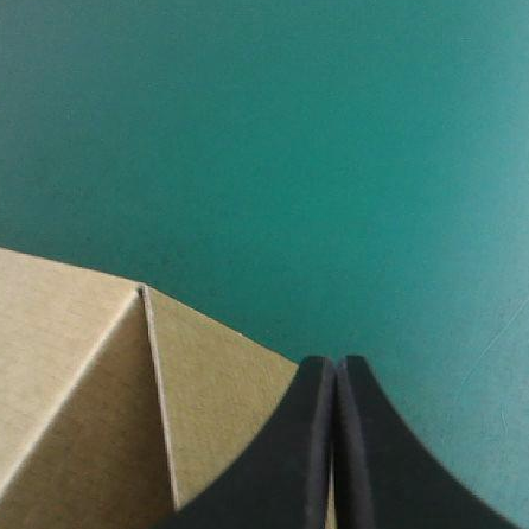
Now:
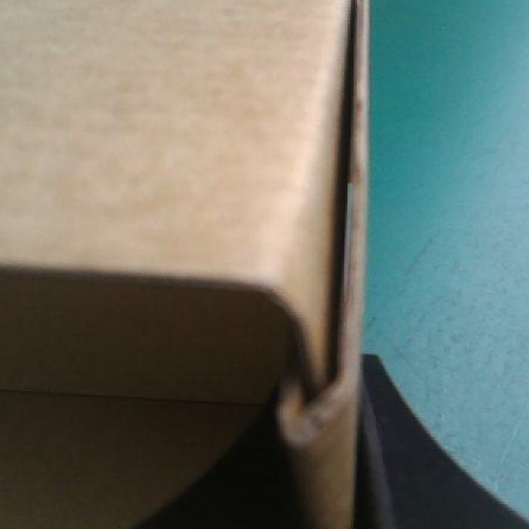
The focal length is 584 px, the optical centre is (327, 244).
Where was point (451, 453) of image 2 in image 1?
[413, 421]
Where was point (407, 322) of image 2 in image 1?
[380, 324]
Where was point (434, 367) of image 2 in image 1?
[400, 357]
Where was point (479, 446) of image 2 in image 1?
[432, 413]
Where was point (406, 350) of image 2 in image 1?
[380, 348]
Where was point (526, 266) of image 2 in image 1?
[465, 255]
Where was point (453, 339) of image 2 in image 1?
[412, 332]
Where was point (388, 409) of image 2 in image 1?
on the gripper
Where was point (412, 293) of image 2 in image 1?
[382, 299]
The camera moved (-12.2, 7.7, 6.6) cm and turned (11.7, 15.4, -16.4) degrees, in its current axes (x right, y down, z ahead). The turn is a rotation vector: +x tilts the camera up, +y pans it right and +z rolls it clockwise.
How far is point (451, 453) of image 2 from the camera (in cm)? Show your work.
Same point in image 1: (413, 421)
Lens distortion: small
Without the rotation = (413, 421) rotated by (-11.7, -15.4, 16.4) degrees = (180, 559)
Shift in x = 180 - 451 = -271 px
Pixels from centre = 180 - 327 = -147 px
Depth = (focal length * move right - pixels from centre * move ahead) / shift = (584 * (-12.2) - (-147) * 6.6) / (-271) = (-7124.8 - (-970.2)) / (-271) = -6154.6 / (-271) = 22.7 cm
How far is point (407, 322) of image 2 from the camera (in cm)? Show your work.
Same point in image 1: (380, 324)
Lens distortion: small
Without the rotation = (380, 324) rotated by (-11.7, -15.4, 16.4) degrees = (177, 442)
Shift in x = 177 - 407 = -230 px
Pixels from centre = 177 - 327 = -150 px
Depth = (focal length * move right - pixels from centre * move ahead) / shift = (584 * (-12.2) - (-150) * 6.6) / (-230) = (-7124.8 - (-990)) / (-230) = -6134.8 / (-230) = 26.7 cm
